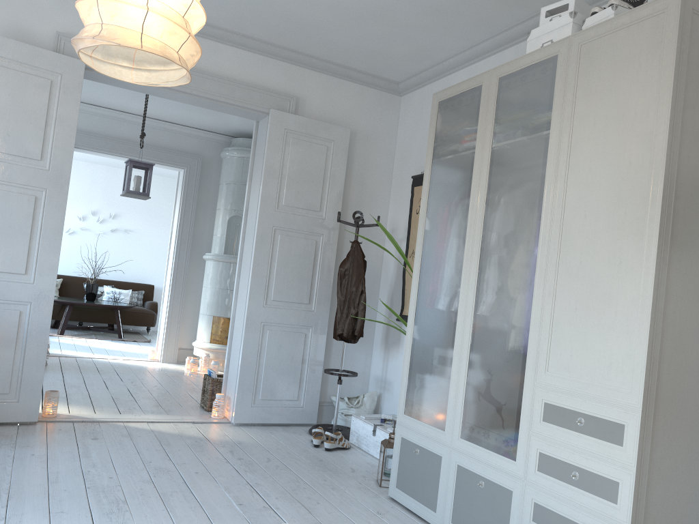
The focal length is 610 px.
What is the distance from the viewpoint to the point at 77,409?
435 centimetres

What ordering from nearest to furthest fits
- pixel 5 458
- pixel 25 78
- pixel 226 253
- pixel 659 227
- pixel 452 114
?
1. pixel 659 227
2. pixel 5 458
3. pixel 25 78
4. pixel 452 114
5. pixel 226 253

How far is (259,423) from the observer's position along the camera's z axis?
448 centimetres

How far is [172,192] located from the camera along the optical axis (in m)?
11.1

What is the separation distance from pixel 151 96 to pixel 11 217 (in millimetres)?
2832

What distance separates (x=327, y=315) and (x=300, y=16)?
215 centimetres

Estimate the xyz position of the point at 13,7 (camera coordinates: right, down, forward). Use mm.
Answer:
(-2100, -1666, 3789)

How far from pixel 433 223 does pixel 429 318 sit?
96 centimetres

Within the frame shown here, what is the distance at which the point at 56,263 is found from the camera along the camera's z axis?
3.86m

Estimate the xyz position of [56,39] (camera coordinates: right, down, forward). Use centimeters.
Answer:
(-187, -149, 386)

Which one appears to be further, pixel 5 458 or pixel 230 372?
pixel 230 372

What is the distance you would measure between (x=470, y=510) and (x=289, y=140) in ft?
9.73

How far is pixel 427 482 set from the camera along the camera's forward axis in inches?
115

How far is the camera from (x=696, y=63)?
205 centimetres

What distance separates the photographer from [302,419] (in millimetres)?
4638

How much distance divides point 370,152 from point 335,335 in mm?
1555

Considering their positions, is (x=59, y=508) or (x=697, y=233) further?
(x=59, y=508)

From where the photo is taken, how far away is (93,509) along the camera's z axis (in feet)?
8.53

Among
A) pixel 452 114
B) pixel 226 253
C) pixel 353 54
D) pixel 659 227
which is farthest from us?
pixel 226 253

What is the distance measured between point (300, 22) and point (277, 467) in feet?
9.39

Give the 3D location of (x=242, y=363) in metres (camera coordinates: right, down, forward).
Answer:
(-0.78, 0.66, 4.41)

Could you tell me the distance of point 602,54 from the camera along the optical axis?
2278 millimetres

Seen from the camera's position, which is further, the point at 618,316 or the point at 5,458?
the point at 5,458
